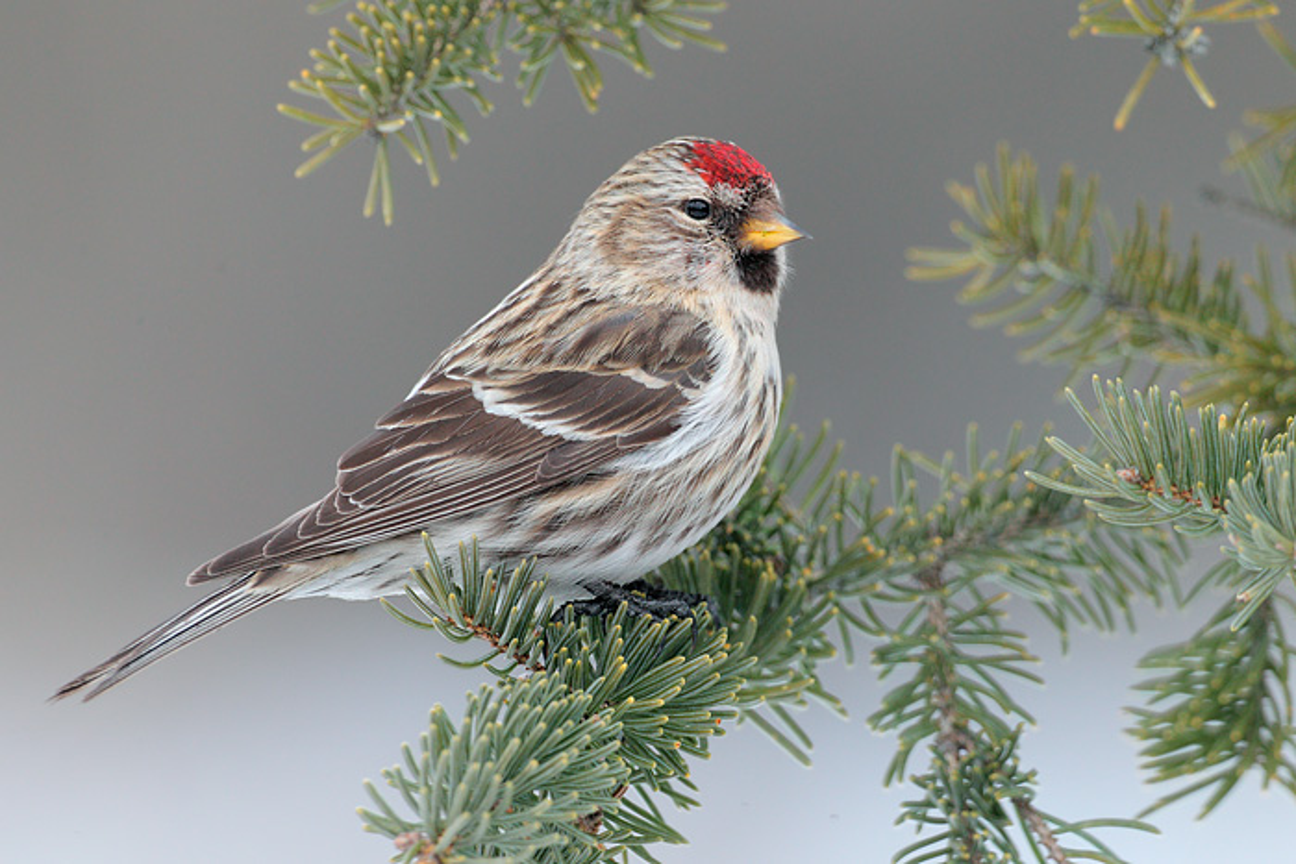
The camera sees the common redpoll at a depth of 0.254m.
The physical length of the common redpoll comes to roughly 0.122m.
The common redpoll is approximately 0.042m in width.
